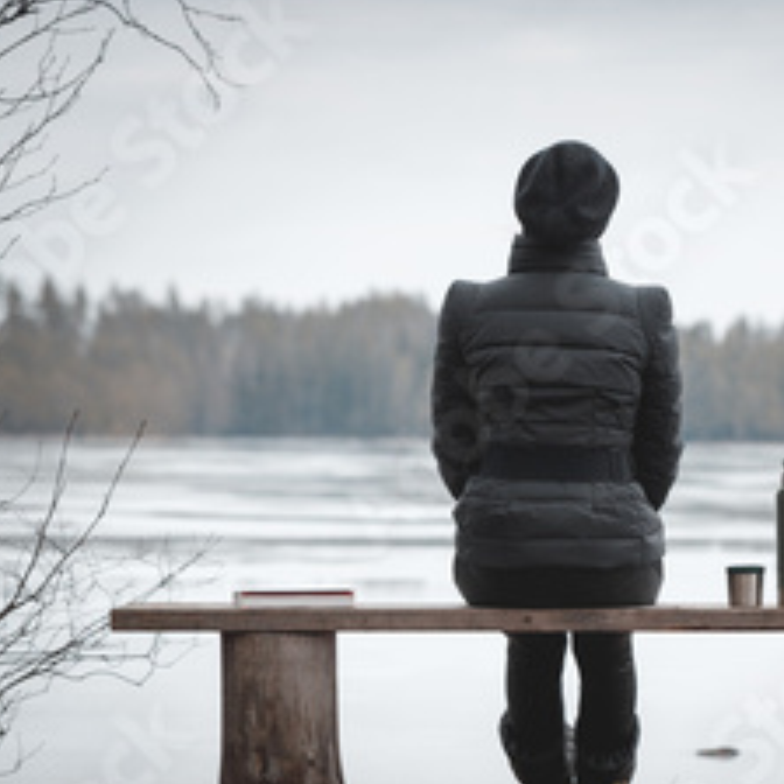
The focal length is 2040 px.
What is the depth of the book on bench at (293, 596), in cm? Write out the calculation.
Edge pixels: (232, 596), (355, 596)
Actual span ≈ 37.0 cm
Span in pixels = 355 − 232 = 123 px
Distance = focal length × actual span ÷ span in pixels = 2040 × 37.0 ÷ 123 = 613.7 cm
